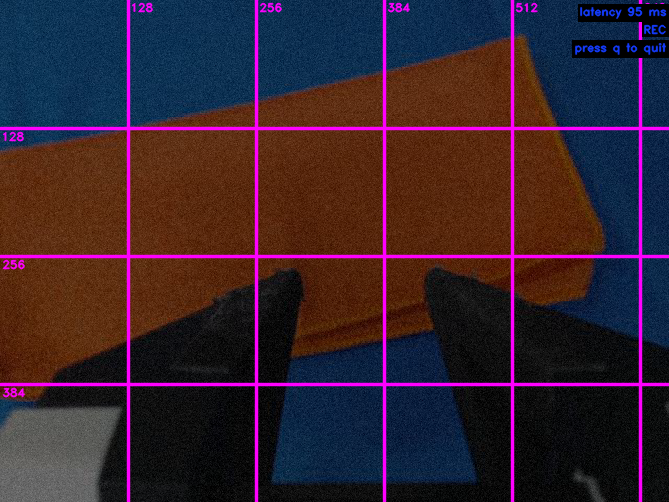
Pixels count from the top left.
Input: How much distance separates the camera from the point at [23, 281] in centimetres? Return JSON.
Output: {"estimate_cm": 32.4}
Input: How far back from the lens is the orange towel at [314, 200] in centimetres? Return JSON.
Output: {"estimate_cm": 33.1}
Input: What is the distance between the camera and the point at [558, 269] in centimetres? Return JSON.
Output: {"estimate_cm": 30.4}
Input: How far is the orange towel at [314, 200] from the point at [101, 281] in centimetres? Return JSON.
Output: {"estimate_cm": 10.8}
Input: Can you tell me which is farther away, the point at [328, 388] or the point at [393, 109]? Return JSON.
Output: {"estimate": "point at [393, 109]"}
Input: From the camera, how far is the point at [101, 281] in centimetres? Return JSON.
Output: {"estimate_cm": 32.0}
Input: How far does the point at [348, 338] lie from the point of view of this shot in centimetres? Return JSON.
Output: {"estimate_cm": 30.2}
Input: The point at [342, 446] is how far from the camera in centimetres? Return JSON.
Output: {"estimate_cm": 28.9}
